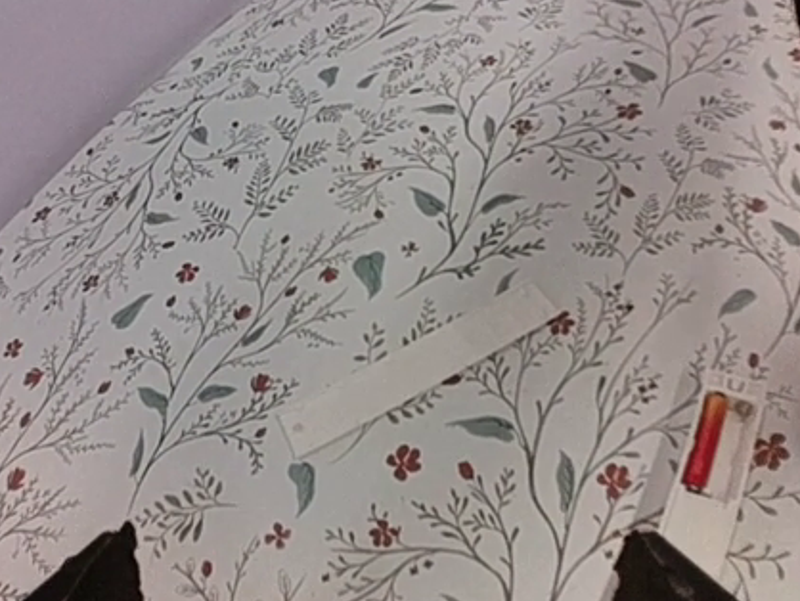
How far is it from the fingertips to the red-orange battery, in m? approx. 0.204 m
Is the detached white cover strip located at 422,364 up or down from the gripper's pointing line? down
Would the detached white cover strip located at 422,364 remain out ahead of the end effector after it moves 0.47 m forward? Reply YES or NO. NO
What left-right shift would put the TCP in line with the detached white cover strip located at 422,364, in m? right: 0.021 m
